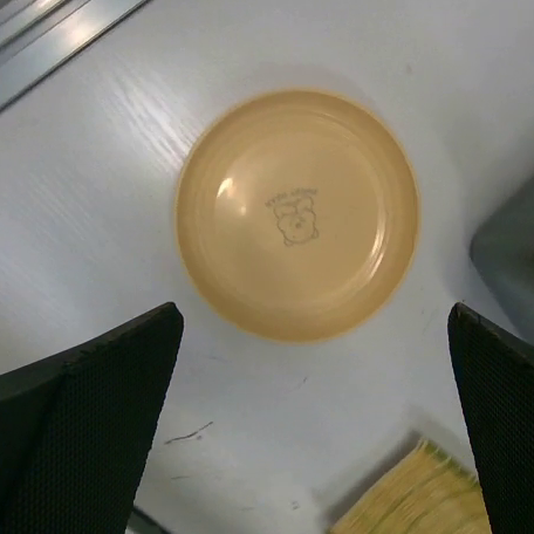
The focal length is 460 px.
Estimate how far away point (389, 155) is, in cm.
37.6
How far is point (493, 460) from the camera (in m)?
0.106
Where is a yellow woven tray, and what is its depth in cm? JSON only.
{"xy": [428, 495], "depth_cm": 44.3}
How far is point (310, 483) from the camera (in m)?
0.417
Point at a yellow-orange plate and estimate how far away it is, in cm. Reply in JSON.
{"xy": [298, 197], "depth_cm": 37.1}
